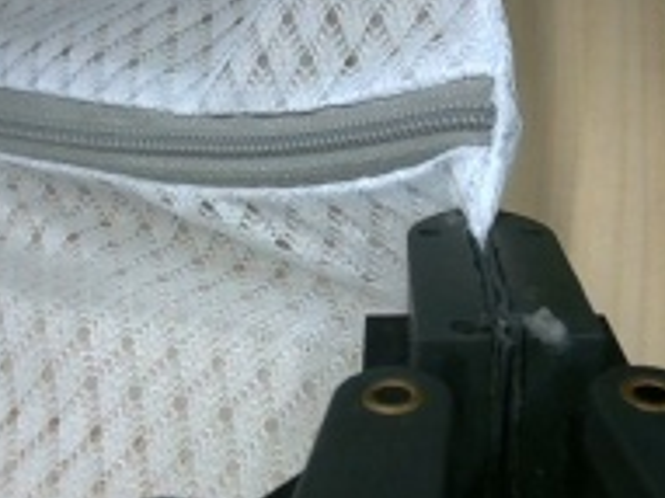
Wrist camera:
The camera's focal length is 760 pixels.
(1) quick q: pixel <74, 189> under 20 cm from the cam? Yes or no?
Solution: Yes.
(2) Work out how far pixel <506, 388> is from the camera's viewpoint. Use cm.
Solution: Close to 7.5 cm.
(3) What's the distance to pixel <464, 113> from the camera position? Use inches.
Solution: 5.2 in or so.
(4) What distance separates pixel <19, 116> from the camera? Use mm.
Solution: The camera is 153 mm from pixel <19, 116>.
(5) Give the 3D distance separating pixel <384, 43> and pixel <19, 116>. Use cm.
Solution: ~7.3 cm
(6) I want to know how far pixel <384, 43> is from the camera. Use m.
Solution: About 0.142 m from the camera.
